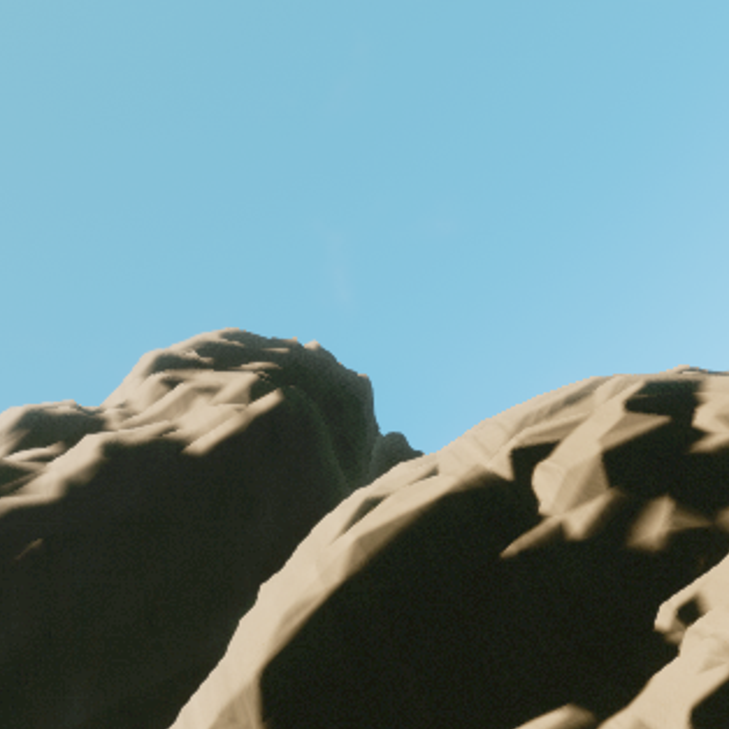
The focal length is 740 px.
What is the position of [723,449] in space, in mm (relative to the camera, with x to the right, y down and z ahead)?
(6707, 1559, 13492)

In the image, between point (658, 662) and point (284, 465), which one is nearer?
point (658, 662)

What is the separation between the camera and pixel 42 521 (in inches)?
1155

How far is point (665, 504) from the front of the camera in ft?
42.5

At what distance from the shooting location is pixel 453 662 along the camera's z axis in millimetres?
11935

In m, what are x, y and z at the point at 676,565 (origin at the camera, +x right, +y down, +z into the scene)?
(5.27, 3.33, 12.43)

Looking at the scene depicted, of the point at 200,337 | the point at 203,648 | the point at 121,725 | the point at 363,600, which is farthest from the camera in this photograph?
the point at 200,337

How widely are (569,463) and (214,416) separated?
22.7 meters

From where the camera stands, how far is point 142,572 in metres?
28.1

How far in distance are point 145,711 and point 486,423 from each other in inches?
652

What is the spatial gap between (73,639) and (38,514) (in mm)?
5199

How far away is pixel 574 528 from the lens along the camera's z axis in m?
13.2

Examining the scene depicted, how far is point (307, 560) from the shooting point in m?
14.6

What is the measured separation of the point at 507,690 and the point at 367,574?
2829mm

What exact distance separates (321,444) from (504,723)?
25175mm

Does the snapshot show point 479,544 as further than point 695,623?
Yes

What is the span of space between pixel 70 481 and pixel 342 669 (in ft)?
70.9

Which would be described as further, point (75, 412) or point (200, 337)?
point (200, 337)

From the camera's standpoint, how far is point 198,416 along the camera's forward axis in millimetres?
34853

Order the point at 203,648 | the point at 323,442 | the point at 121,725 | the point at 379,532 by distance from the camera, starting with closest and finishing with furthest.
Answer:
the point at 379,532
the point at 121,725
the point at 203,648
the point at 323,442

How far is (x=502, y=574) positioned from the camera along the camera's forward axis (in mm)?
12732

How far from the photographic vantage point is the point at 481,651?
12.1 metres

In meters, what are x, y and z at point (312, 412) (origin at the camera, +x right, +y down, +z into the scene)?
(-2.28, 2.10, 35.77)
